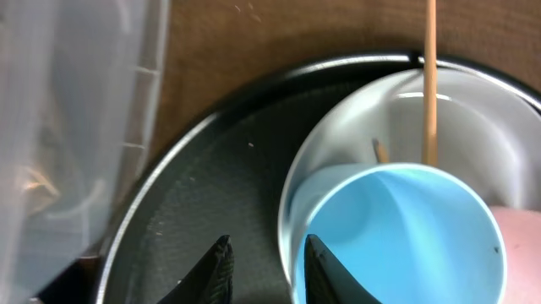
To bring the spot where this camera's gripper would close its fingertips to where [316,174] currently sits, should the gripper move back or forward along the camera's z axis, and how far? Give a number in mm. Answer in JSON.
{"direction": "forward", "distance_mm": 77}

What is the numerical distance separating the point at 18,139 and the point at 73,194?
0.047 metres

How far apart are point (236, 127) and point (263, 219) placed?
63mm

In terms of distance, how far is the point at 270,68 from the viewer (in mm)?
178

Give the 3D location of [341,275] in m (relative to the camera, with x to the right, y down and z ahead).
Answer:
(0.017, 0.029, 0.065)

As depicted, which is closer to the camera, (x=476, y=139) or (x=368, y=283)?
(x=368, y=283)

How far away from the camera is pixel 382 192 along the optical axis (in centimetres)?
16.9

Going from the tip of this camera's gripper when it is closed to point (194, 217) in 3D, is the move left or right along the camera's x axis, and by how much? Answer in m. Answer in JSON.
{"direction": "left", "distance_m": 0.048}

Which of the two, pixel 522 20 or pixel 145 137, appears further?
pixel 522 20

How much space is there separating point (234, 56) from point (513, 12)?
0.201m

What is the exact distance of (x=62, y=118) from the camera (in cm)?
16.8

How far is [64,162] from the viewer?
16.8 centimetres

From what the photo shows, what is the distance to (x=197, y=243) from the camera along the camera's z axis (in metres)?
0.178

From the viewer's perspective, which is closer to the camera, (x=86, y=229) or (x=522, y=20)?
(x=86, y=229)

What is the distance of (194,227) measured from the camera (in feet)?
0.582

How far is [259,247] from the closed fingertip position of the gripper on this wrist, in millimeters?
91

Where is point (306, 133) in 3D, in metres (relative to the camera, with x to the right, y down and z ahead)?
(0.023, -0.012, 0.180)

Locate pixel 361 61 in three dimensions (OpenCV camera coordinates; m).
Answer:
(0.053, -0.054, 0.162)

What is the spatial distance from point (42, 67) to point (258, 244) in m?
0.174

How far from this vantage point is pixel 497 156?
0.182 meters

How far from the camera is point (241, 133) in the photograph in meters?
0.177

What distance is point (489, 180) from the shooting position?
0.608 feet

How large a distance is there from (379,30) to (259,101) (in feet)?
0.315

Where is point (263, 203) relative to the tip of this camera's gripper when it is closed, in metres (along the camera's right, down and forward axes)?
(-0.004, -0.001, 0.085)

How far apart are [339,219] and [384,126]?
6.7 cm
